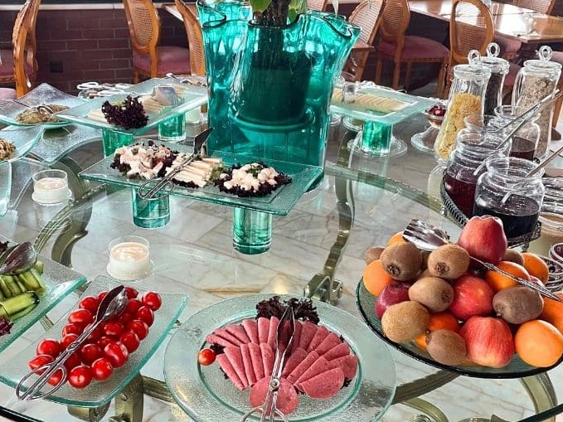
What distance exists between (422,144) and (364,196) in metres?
0.30

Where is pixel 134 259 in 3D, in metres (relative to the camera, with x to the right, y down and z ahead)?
(-0.27, 0.09, 1.16)

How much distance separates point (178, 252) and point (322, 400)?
0.52 metres

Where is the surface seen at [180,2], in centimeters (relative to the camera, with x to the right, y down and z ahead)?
(-55, -112, 338)

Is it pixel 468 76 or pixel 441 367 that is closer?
pixel 441 367

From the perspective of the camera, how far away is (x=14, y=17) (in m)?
3.88

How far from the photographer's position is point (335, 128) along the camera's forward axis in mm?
1868

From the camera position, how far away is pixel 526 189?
3.90 feet

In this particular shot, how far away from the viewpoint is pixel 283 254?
1.32 m

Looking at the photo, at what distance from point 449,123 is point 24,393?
119 cm

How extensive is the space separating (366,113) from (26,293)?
3.40 feet

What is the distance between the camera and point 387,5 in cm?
430

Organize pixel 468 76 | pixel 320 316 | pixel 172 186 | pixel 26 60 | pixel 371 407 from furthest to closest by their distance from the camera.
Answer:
pixel 26 60 > pixel 468 76 > pixel 172 186 > pixel 320 316 > pixel 371 407

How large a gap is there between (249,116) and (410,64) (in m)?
3.41

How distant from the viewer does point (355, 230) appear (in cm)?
142

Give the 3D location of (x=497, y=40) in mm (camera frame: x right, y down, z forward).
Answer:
(1520, -1204, 4578)

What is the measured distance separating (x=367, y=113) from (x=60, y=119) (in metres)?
0.83

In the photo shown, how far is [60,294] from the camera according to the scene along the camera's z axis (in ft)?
3.35

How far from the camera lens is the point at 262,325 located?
95cm

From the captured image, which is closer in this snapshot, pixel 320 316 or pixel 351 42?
pixel 320 316

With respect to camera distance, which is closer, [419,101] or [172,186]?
[172,186]

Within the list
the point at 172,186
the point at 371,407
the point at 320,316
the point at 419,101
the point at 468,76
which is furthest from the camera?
the point at 419,101

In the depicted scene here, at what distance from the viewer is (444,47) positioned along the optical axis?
15.0 ft
